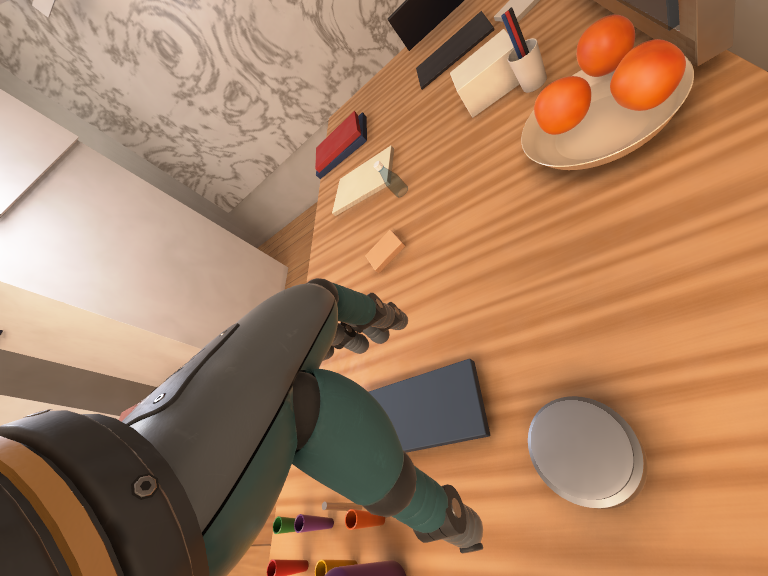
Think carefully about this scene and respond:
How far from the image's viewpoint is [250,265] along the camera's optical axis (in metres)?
2.69

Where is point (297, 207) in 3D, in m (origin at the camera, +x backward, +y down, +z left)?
(-3.369, -0.828, 0.889)

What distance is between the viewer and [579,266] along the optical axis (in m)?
0.53

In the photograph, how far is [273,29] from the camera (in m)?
2.17

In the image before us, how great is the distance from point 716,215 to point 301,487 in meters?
0.84

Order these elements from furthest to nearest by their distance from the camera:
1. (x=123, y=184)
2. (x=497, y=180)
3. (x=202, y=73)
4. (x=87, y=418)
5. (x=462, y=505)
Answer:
(x=202, y=73), (x=123, y=184), (x=497, y=180), (x=462, y=505), (x=87, y=418)

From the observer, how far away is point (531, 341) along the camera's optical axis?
0.52 m

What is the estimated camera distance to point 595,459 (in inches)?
13.74

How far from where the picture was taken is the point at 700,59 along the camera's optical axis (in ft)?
1.69

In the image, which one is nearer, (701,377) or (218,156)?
(701,377)

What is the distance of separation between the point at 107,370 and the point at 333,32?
279.2 cm

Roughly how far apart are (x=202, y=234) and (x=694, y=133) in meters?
2.68

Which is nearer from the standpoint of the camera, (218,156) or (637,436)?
(637,436)

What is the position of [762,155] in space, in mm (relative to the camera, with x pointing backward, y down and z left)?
(-440, -178, -508)

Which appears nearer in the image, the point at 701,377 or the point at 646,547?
the point at 646,547

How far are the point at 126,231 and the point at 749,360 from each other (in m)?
2.63

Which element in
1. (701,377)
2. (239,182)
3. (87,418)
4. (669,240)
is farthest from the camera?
(239,182)

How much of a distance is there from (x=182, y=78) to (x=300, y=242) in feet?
4.84

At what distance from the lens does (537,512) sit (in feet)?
1.37

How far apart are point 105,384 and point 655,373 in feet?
13.57

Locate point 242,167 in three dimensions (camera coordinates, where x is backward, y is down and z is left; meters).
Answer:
(-2.957, -1.088, 1.277)

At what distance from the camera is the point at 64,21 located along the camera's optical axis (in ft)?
6.87

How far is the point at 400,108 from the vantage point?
123.5 centimetres
